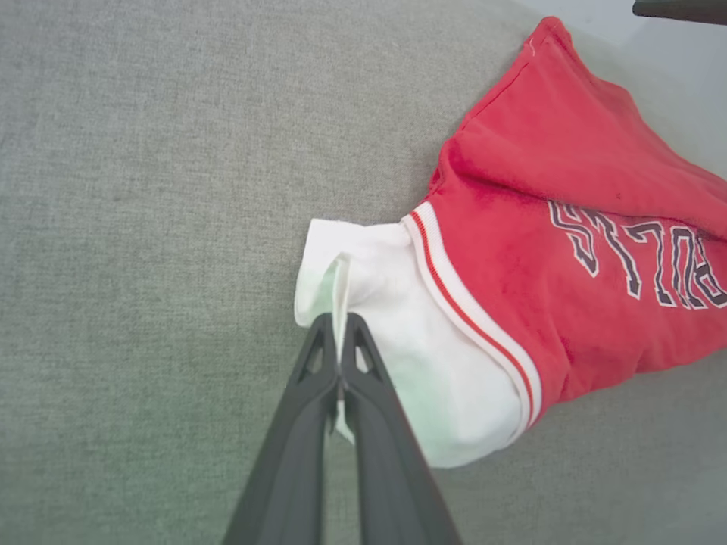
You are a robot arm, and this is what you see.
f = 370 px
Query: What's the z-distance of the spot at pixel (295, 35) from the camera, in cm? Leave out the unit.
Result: 20.0
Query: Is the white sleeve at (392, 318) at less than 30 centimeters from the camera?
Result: Yes.
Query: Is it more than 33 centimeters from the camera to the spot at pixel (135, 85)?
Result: No.
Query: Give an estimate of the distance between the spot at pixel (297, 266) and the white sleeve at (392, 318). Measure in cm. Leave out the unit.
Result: 4.6
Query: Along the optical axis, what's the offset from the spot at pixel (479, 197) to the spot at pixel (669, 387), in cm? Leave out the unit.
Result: 3.1
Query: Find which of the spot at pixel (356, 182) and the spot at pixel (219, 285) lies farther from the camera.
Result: spot at pixel (356, 182)
